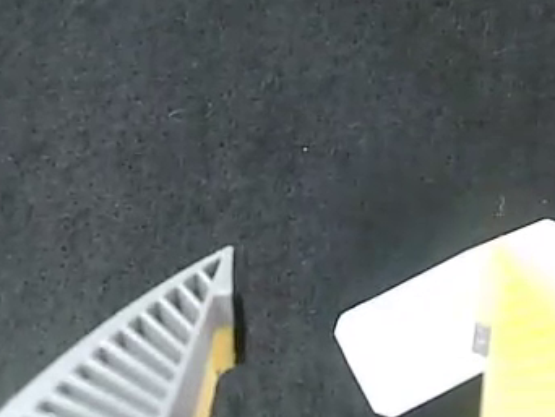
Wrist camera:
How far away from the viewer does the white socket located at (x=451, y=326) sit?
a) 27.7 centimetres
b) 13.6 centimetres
b) 13.6 centimetres
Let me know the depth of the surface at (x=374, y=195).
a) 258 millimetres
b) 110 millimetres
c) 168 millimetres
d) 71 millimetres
c) 168 millimetres
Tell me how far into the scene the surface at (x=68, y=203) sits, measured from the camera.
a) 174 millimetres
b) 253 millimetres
a) 174 millimetres
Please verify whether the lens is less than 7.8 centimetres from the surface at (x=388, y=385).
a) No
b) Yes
a) No
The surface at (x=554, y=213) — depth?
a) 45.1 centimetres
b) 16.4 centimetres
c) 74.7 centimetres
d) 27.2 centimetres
b) 16.4 centimetres
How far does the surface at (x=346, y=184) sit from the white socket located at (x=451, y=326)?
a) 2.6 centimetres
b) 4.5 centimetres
b) 4.5 centimetres
